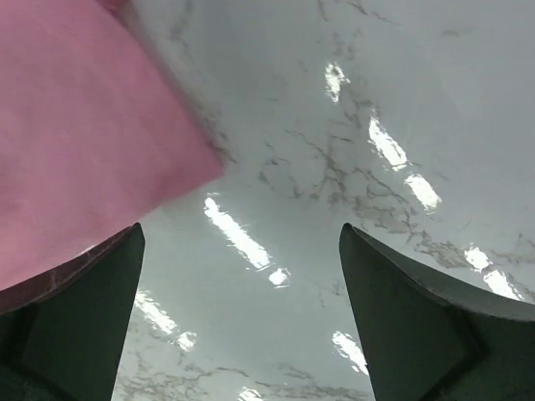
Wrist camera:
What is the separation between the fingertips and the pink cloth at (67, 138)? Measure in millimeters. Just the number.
86
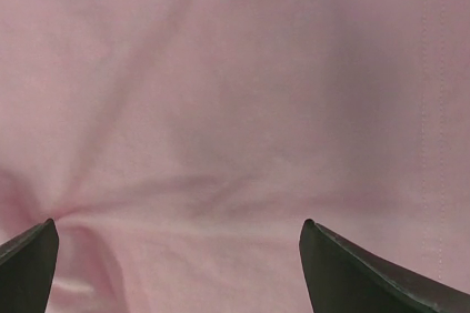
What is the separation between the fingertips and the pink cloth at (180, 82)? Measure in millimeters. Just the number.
82
